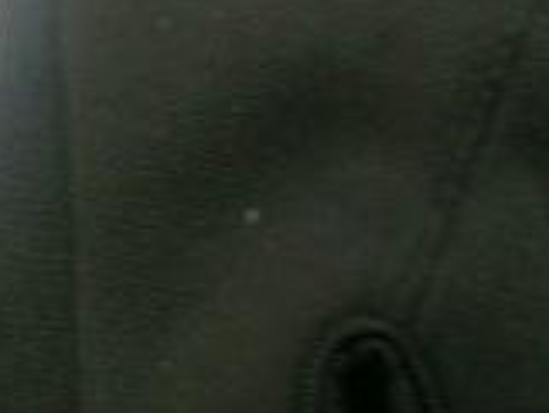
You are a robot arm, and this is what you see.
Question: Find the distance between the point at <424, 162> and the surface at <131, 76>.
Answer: 29 millimeters

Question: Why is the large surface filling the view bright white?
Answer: It isn't bright white; the surface is very dark, close to black.

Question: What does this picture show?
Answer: It is a dim, blurry close-up of a dark surface that looks like fabric, with a small pale speck near the middle and a black arched shape at the bottom.

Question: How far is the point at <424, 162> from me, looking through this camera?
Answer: 67 millimeters

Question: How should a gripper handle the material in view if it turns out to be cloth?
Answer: Pinch a fold gently.

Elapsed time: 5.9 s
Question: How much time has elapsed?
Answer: The elapsed time is 5.9 s.

